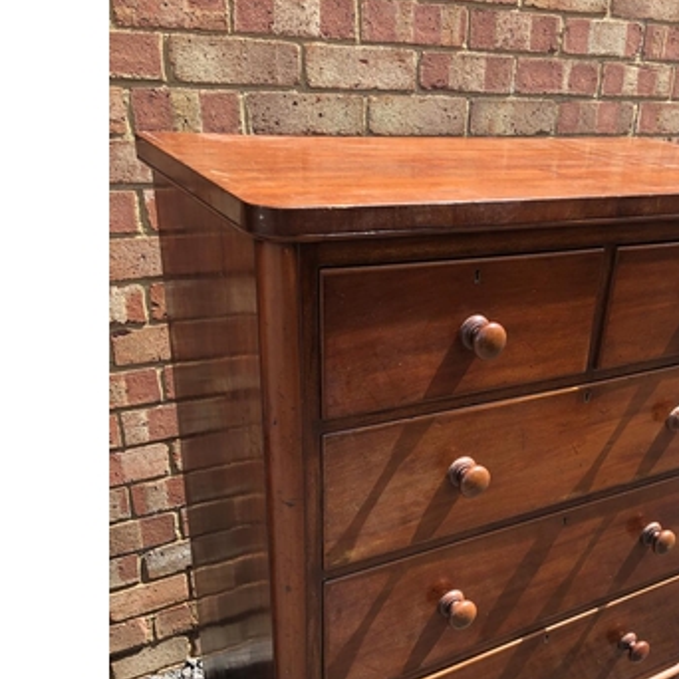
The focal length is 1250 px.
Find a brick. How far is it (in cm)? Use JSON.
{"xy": [233, 60], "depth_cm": 207.3}
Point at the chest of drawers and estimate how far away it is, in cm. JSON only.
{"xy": [455, 443], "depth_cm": 182.7}
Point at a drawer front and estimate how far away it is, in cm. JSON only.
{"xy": [527, 451], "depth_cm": 192.5}
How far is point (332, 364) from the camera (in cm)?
165.7
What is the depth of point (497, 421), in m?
1.859
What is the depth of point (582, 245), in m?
1.795
